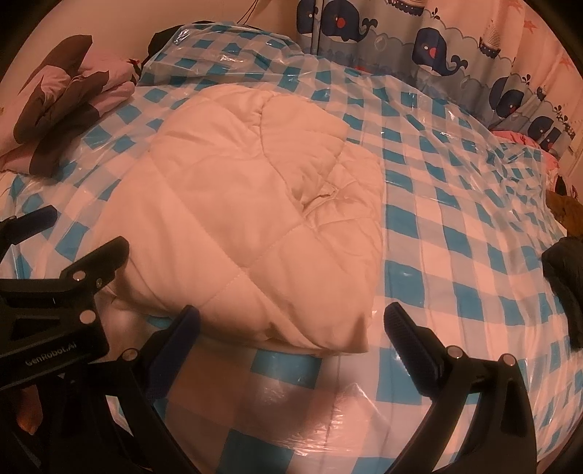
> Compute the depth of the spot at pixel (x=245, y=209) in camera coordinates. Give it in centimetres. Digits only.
13.7
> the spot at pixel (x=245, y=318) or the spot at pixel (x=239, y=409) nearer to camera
spot at pixel (x=245, y=318)
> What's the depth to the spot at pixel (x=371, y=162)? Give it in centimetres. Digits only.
29.0
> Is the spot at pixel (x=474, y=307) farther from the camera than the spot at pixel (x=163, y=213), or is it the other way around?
spot at pixel (x=474, y=307)
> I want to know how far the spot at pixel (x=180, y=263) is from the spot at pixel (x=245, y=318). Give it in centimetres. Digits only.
5.0
